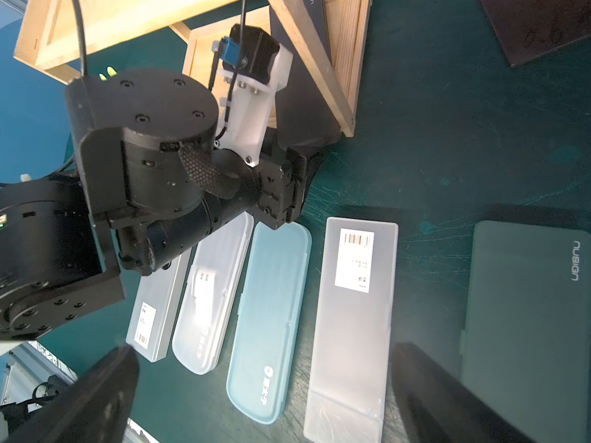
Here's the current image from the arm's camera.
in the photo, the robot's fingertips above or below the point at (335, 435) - above
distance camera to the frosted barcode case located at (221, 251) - 15.1 inches
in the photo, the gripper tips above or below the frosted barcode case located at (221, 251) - below
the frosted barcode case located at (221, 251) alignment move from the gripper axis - left by 2.1 inches, then down by 5.2 inches
